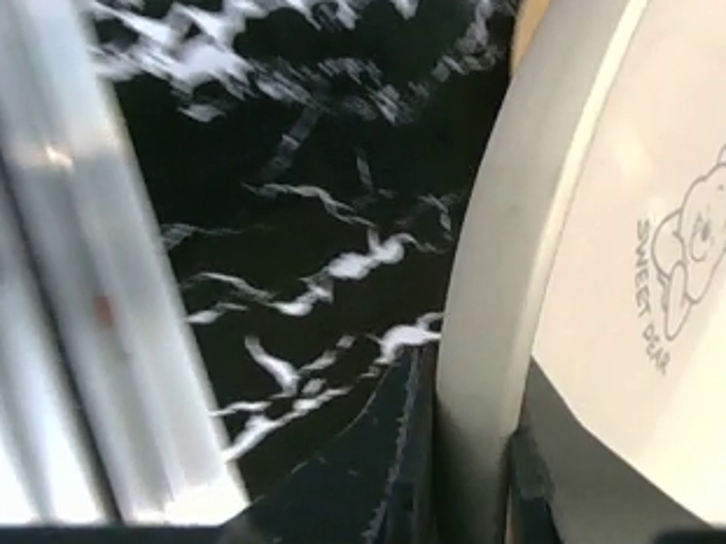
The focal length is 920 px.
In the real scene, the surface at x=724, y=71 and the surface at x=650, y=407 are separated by 7.6cm, point to point.
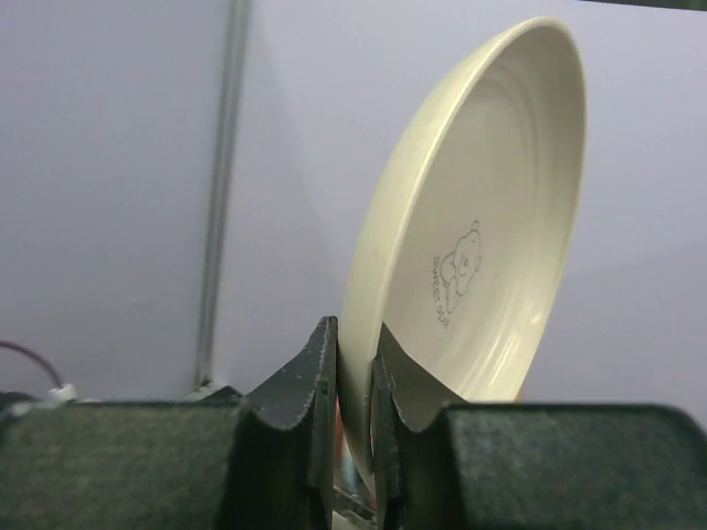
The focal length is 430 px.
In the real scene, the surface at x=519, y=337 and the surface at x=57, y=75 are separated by 73.7cm, point to point.
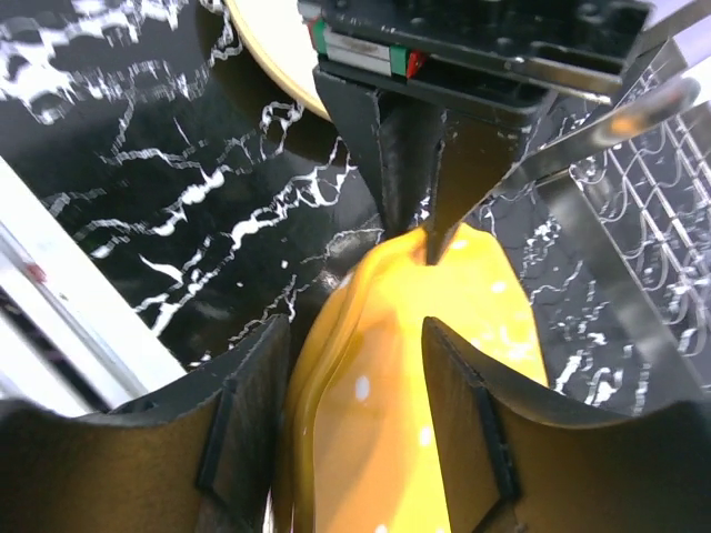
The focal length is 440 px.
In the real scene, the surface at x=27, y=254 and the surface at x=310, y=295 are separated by 14.5cm, point to point.
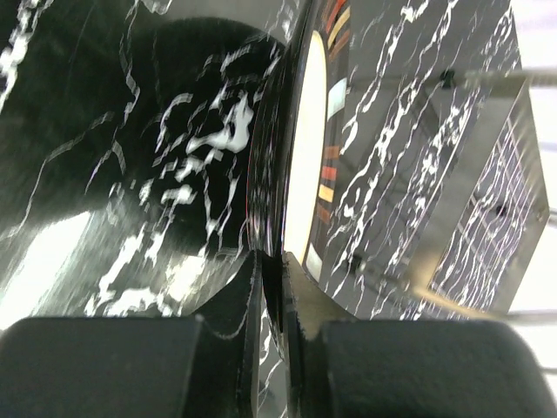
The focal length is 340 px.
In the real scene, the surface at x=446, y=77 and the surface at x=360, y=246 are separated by 23.4cm, point to point.
